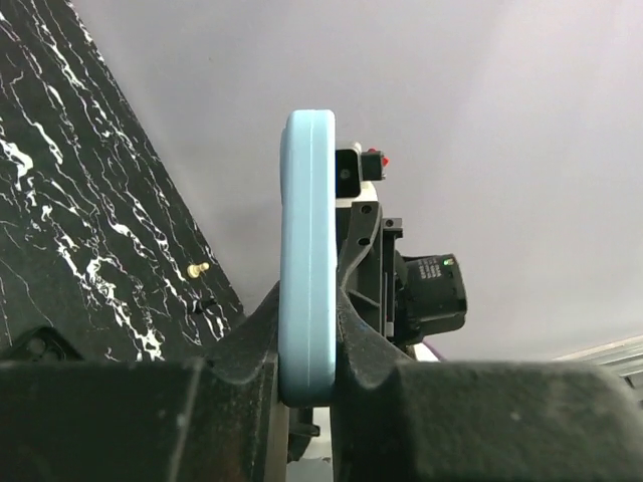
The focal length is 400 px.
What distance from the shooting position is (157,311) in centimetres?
52.3

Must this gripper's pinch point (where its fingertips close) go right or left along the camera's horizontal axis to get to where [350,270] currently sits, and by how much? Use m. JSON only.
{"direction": "right", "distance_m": 0.023}

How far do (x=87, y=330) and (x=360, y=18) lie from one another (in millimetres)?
543

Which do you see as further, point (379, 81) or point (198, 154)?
point (198, 154)

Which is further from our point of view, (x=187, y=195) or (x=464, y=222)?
(x=187, y=195)

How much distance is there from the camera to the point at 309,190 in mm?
98

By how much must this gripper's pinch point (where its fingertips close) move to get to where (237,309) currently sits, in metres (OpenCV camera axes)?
(-0.137, 0.101, 0.566)

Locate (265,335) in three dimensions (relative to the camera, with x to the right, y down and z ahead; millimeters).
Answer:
(-11, 21, 92)

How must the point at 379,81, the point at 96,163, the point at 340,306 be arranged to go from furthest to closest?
the point at 379,81, the point at 96,163, the point at 340,306

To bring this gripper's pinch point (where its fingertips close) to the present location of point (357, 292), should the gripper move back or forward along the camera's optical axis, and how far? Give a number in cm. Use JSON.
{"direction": "forward", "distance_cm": 9.5}

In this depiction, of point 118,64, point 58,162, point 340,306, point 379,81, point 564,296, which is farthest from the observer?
point 564,296

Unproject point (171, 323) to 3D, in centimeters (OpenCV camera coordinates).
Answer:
(-19.6, 10.9, 53.9)

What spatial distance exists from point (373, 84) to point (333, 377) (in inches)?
22.68

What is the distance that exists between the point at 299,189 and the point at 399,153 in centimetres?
55.5

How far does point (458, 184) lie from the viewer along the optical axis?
62.6 cm

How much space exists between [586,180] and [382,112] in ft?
1.074

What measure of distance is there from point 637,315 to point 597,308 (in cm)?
6.8

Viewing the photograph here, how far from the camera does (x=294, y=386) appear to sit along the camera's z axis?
8.4 centimetres

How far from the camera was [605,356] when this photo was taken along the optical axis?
689 mm

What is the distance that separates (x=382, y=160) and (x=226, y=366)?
26.8 centimetres

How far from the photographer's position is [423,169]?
0.623 meters

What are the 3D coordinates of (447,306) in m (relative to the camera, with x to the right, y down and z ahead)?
(0.113, 0.053, 0.331)

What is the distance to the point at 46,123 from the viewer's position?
46.8cm

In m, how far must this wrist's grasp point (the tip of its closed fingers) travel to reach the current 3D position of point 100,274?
0.398

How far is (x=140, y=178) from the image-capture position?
0.593m

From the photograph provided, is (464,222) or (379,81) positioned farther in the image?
(464,222)

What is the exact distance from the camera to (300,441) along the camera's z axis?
0.460 metres
